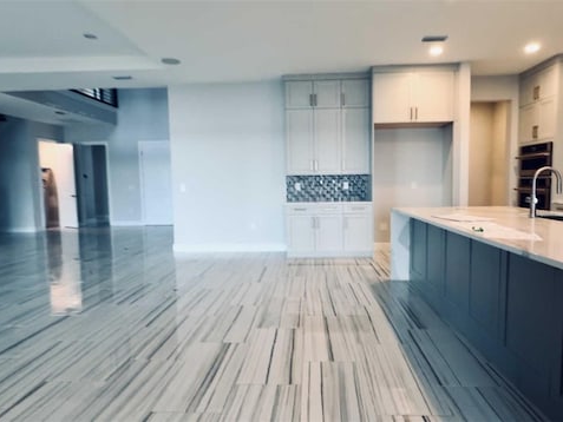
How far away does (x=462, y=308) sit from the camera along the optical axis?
2.79 meters

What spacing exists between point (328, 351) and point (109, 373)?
140 cm

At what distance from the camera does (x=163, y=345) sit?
9.06 feet

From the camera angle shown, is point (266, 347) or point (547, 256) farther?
point (266, 347)

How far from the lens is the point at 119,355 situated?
104 inches

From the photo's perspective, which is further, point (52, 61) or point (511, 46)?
point (52, 61)

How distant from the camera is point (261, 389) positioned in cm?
216

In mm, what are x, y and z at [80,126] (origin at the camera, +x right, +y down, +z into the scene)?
(-5127, -2163, 9951)

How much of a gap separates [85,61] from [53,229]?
6034 millimetres

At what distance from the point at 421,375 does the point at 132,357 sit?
1872 mm

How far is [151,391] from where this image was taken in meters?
2.18

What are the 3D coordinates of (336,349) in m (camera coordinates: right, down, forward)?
(0.38, 0.96, 2.59)

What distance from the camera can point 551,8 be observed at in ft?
11.2

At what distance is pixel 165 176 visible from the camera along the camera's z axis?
989 cm

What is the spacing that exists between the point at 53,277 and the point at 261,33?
3.83 metres

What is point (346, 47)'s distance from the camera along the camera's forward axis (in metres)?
4.41

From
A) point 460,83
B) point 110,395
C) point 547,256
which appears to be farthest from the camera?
point 460,83

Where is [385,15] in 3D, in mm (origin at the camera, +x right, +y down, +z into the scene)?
(993, -1862, 3565)

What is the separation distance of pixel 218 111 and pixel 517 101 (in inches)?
180

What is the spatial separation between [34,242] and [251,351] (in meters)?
6.86

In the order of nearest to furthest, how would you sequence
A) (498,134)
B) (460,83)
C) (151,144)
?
(460,83), (498,134), (151,144)

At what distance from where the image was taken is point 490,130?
6.31 metres
